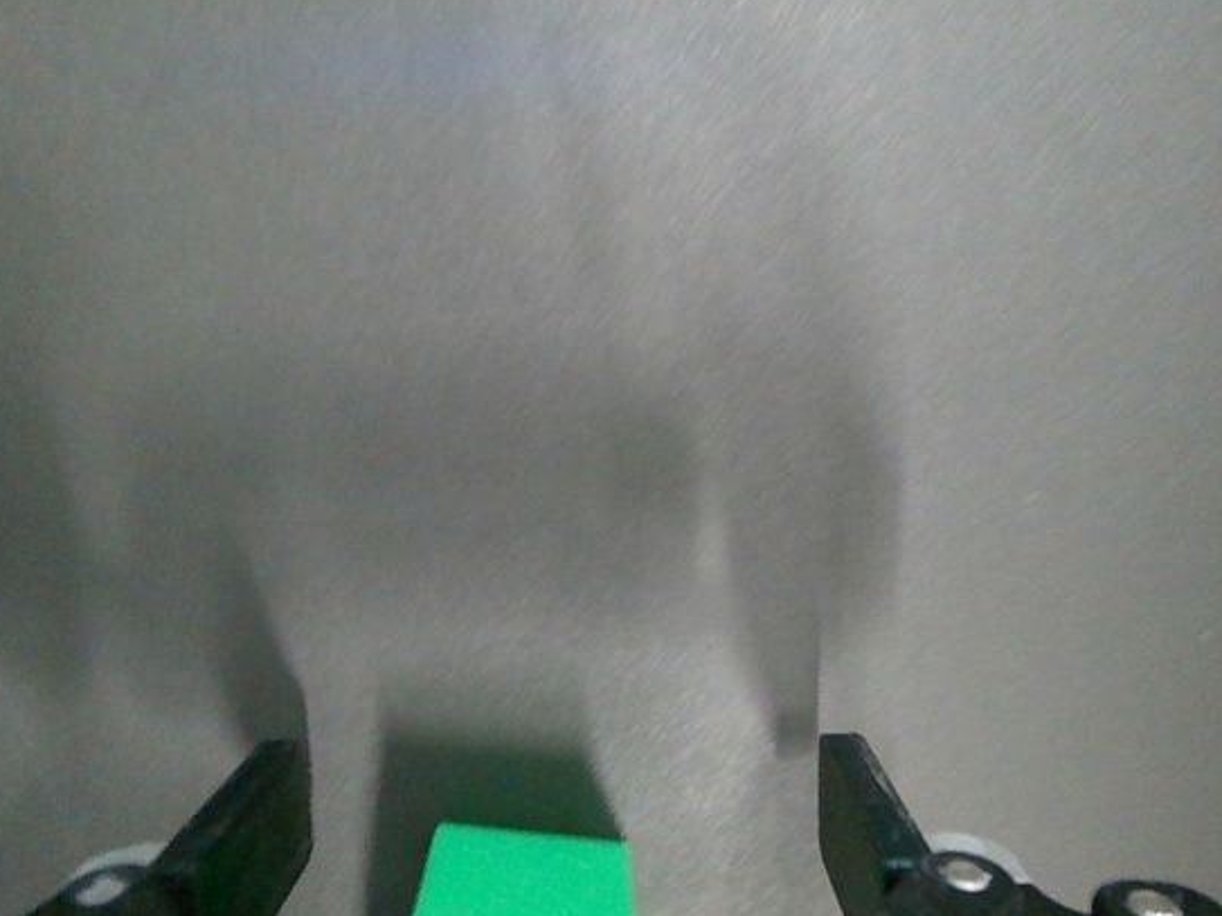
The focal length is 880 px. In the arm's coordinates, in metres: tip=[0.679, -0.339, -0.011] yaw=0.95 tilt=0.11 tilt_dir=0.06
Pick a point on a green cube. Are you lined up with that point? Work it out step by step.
Green cube: pixel (527, 905)
Spot straight below the gripper: (566, 794)
Gap right in the image ~ -0.007 m
Gap up in the image ~ -0.002 m
Image right, in the arm's axes = (cos(yaw), sin(yaw)) = (cos(0.95), sin(0.95)) = (0.582, 0.813)
Image up, in the arm's axes = (-sin(yaw), cos(yaw)) = (-0.813, 0.582)
Move = gap right * image right + gap up * image up = -0.007 * (0.582, 0.813) + (-0.002) * (-0.813, 0.582) = (-0.002, -0.007) m
New position = tip + move = (0.679, -0.339) + (-0.002, -0.007) = (0.677, -0.346) m
Distance to move = sqrt((-0.002)**2 + (-0.007)**2) = 0.007 m
Lined up (within 0.02 m)? 0.007 < 0.02, so yes
